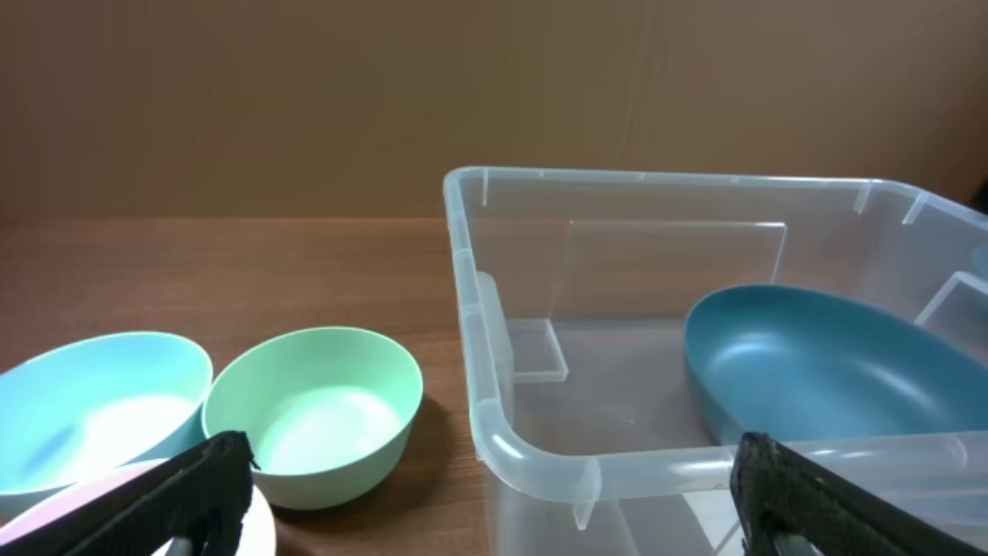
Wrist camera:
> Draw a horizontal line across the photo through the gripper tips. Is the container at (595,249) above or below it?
above
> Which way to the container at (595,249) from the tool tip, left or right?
right
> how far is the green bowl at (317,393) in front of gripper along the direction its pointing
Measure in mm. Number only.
200
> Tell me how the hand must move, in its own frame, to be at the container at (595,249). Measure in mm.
80 right; 83 down; 300 forward
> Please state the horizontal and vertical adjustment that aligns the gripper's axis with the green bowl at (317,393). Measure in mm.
121 left; 146 down
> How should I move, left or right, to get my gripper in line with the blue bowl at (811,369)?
right
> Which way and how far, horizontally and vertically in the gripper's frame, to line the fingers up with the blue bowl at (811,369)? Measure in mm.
233 right; 149 down
